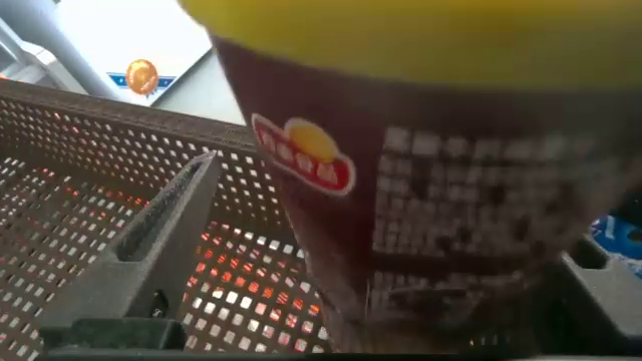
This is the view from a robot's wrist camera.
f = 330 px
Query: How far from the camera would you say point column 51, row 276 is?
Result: The camera sees point column 51, row 276 at a depth of 0.238 m.
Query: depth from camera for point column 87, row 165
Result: Judging by eye, point column 87, row 165 is 0.271 m from the camera.
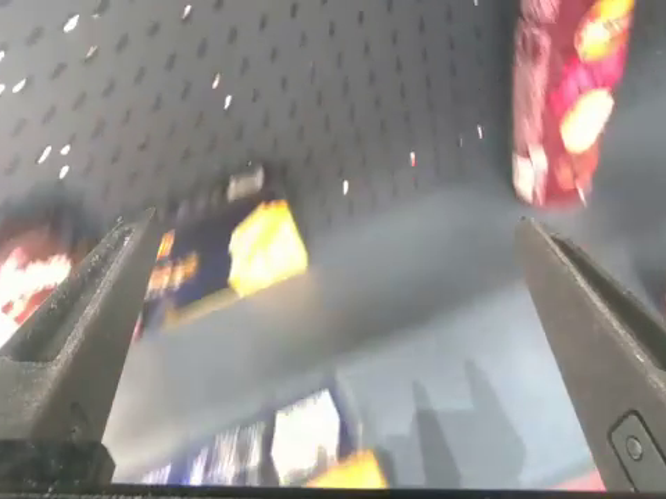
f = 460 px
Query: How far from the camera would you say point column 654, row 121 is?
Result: The camera sees point column 654, row 121 at a depth of 0.508 m.
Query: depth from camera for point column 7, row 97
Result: Judging by eye, point column 7, row 97 is 0.301 m from the camera.
